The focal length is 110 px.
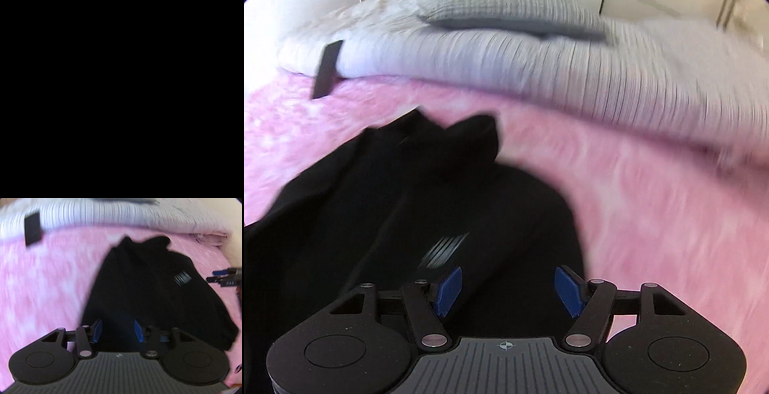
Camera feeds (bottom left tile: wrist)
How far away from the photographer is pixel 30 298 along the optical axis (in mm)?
233

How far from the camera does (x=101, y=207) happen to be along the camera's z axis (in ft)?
1.165

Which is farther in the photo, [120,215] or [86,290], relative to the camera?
[120,215]

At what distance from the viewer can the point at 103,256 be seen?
13.36 inches

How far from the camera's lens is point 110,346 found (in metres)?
0.187

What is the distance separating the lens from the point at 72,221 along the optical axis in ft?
1.146

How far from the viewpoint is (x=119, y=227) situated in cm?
43.5

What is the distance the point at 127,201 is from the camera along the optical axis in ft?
1.255

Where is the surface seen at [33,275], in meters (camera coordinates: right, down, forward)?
(-0.261, -0.055, 0.268)

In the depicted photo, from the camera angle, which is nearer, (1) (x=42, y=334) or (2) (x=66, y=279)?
(1) (x=42, y=334)

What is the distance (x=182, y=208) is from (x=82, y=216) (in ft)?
2.251

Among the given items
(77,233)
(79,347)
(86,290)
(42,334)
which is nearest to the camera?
(79,347)

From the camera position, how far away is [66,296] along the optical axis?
25.4cm

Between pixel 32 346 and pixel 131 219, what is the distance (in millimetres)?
525

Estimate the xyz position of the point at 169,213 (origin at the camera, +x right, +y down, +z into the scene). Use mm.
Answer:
(286, -442, 450)

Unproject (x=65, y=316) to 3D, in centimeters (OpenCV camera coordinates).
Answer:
(-11.8, 5.3, 23.0)

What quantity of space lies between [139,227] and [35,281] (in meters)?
0.489

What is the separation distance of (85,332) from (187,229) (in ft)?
2.393

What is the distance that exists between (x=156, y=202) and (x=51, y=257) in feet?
2.088

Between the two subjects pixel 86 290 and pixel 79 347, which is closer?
pixel 79 347

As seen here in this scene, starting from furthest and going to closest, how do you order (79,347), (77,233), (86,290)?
(77,233), (86,290), (79,347)

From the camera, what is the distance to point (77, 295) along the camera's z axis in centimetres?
26.1

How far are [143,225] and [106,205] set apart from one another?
0.647ft
